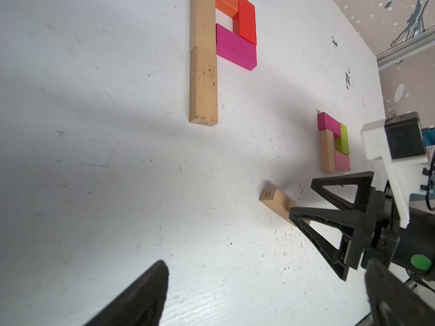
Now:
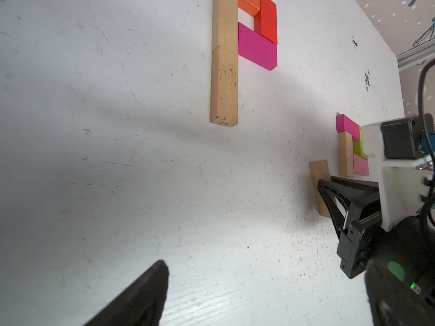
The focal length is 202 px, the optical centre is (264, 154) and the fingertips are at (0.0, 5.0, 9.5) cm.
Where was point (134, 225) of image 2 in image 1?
[112, 225]
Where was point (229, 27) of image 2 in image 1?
[206, 28]
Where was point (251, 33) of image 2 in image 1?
[230, 34]
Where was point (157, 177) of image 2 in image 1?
[136, 178]
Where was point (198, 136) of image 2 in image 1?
[178, 136]
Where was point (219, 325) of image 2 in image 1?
[203, 320]
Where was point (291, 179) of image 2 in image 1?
[274, 176]
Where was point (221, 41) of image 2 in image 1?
[199, 42]
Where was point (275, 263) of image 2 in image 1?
[259, 258]
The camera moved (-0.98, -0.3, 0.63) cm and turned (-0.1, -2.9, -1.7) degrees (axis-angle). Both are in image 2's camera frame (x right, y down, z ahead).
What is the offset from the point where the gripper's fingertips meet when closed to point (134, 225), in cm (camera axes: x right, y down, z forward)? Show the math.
In image 1: (112, 225)
Lens distortion: small
Without the rotation = (112, 225) rotated by (0.1, 2.9, 1.7) degrees = (126, 218)
Disparity in x = 126 - 134 = -8 px, too small to triangulate
Depth ~ 14.9 cm
Right of the camera ~ -9.7 cm
Down from the camera ~ 4.9 cm
Offset = (right, down, depth) - fingertips = (-9.7, 4.9, 14.9) - (0.0, 5.0, 9.5) = (-9.7, -0.1, 5.4) cm
Between the fingers? no
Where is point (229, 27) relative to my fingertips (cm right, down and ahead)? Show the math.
In image 1: (206, 28)
Lens distortion: small
Without the rotation = (206, 28) rotated by (0.1, 2.9, 1.7) degrees = (221, 28)
Disparity in x = 221 - 229 = -8 px, too small to triangulate
Depth ~ 22.0 cm
Right of the camera ~ -3.9 cm
Down from the camera ~ -13.0 cm
Offset = (right, down, depth) - fingertips = (-3.9, -13.0, 22.0) - (0.0, 5.0, 9.5) = (-3.9, -18.0, 12.5) cm
Between the fingers? no
